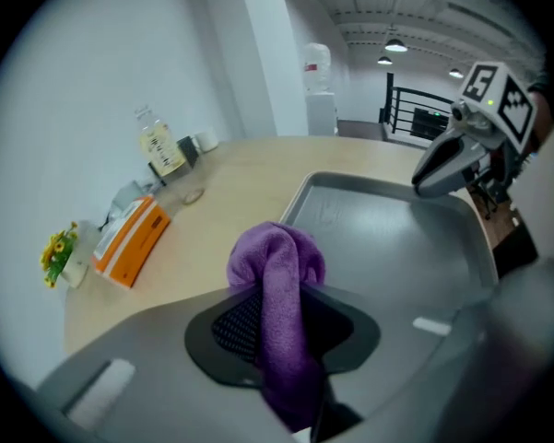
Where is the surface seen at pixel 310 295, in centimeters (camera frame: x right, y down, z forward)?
(2.0, 4.5, 7.8)

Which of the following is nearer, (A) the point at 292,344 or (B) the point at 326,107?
(A) the point at 292,344

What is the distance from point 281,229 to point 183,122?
0.802m

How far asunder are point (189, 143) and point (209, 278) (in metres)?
0.575

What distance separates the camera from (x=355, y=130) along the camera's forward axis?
8.084ft

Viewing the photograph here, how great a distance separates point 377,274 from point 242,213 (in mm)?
201

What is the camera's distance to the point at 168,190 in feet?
1.229

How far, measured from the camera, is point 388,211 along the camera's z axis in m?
0.147

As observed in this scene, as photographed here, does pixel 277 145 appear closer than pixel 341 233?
No

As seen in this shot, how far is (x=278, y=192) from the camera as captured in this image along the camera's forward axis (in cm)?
24.1

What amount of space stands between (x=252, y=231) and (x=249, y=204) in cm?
13.5

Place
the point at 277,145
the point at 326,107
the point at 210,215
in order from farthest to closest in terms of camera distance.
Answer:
the point at 326,107 → the point at 277,145 → the point at 210,215

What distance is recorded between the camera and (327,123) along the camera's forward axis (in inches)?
46.51

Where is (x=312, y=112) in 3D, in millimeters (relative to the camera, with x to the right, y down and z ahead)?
(346, -1094, 1144)

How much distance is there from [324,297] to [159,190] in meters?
0.568

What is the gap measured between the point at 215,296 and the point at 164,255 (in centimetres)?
20.4

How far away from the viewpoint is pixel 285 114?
32.42 inches

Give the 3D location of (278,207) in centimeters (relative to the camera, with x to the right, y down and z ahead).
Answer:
(0.3, -2.2, 21.5)

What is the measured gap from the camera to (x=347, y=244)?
0.135m

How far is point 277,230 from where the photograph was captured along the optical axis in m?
0.105

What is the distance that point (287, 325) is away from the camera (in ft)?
0.249

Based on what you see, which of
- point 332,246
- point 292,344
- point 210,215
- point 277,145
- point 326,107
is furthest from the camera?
point 326,107
